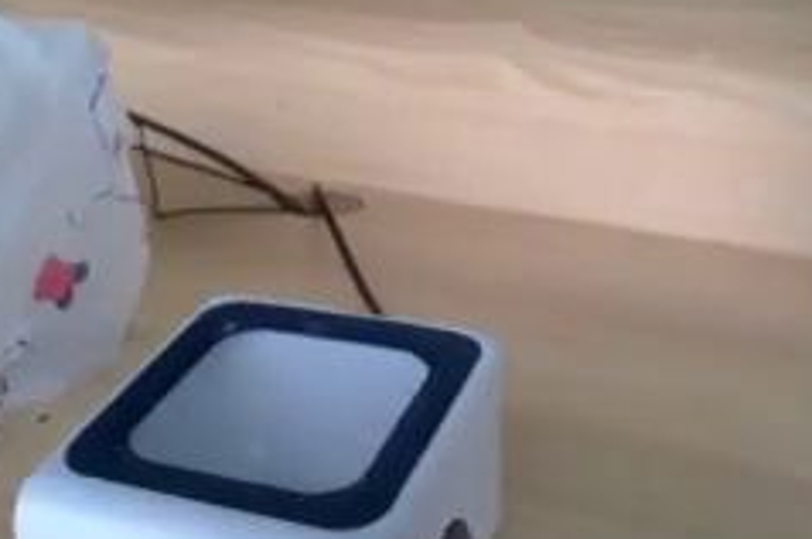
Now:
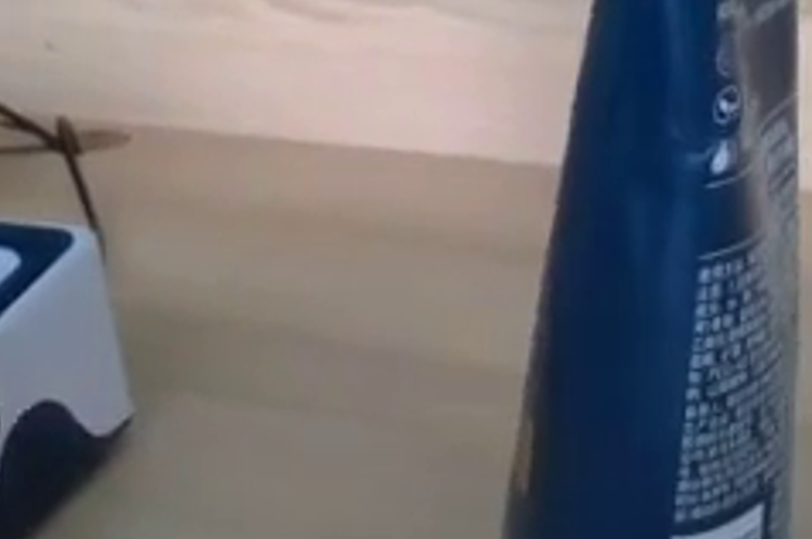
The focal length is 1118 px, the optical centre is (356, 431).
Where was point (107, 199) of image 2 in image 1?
[371, 272]
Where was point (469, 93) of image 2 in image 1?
[738, 181]
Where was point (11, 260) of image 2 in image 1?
[420, 367]
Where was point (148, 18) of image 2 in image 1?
[395, 85]
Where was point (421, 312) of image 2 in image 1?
[741, 418]
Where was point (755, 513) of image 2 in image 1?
out of view
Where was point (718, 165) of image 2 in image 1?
out of view
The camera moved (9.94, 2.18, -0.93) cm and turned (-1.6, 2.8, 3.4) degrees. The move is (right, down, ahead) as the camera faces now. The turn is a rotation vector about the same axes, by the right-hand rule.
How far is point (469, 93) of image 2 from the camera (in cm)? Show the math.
Match in image 1: (738, 181)
Lens distortion: small
With the camera's turn undone = (738, 181) rotated by (1.6, -2.8, -3.4) degrees = (664, 132)
Shift in x = 664 - 469 = 195 px
Pixels from centre = 664 - 356 = 308 px
Depth = (focal length * move right - pixels from centre * move ahead) / shift = (1118 * 9.94 - 308 * (-0.93)) / 195 = (11112.92 - (-286.44)) / 195 = 11399.36 / 195 = 58.5 cm
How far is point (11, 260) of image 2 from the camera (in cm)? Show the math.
Match in image 1: (420, 367)
Lens distortion: small
With the camera's turn undone = (420, 367) rotated by (1.6, -2.8, -3.4) degrees = (361, 334)
Shift in x = 361 - 11 = 350 px
Pixels from centre = 361 - 356 = 5 px
Depth = (focal length * move right - pixels from centre * move ahead) / shift = (1118 * 9.94 - 5 * (-0.93)) / 350 = (11112.92 - (-4.65)) / 350 = 11117.57 / 350 = 31.8 cm
